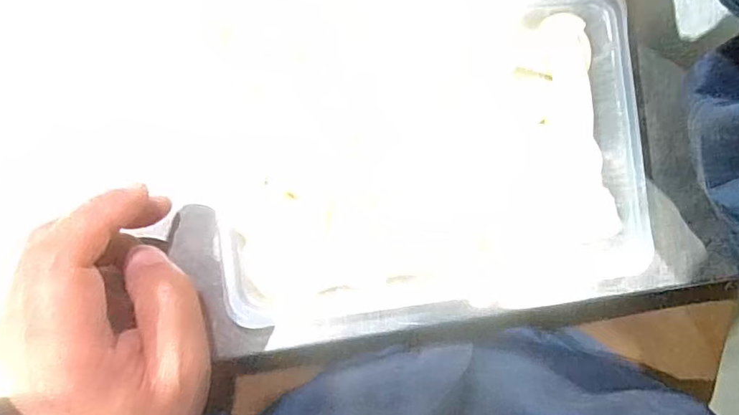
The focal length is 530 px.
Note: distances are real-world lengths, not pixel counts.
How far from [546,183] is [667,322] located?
173mm

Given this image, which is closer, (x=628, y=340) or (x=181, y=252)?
(x=181, y=252)

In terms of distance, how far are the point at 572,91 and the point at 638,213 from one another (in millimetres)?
78

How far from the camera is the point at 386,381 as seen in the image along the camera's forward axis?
24.2 centimetres

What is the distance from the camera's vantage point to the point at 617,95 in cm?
26.7

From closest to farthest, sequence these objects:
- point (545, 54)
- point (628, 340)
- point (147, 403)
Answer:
point (147, 403), point (545, 54), point (628, 340)

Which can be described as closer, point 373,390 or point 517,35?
point 373,390

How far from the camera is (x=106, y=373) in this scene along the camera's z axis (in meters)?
0.218

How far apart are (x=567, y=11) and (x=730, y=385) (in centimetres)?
90.5

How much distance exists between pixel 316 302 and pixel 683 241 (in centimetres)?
20.0

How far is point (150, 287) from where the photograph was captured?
237 mm

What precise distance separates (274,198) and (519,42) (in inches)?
5.69

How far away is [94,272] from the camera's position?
21.4cm

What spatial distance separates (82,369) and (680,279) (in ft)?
0.937

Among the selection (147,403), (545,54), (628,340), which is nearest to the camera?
(147,403)

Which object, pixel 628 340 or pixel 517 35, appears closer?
pixel 517 35

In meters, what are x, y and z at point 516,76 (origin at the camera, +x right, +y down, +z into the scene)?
(0.077, -0.068, 0.267)

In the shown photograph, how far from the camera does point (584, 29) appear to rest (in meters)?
0.260

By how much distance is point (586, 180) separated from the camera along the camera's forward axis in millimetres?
279

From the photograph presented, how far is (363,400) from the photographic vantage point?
23.1cm

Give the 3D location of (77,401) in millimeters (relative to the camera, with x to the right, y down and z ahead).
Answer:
(-108, 72, 216)

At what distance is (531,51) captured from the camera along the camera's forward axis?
26.3 centimetres

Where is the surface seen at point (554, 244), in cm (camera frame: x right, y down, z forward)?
(10.3, 2.1, 28.8)
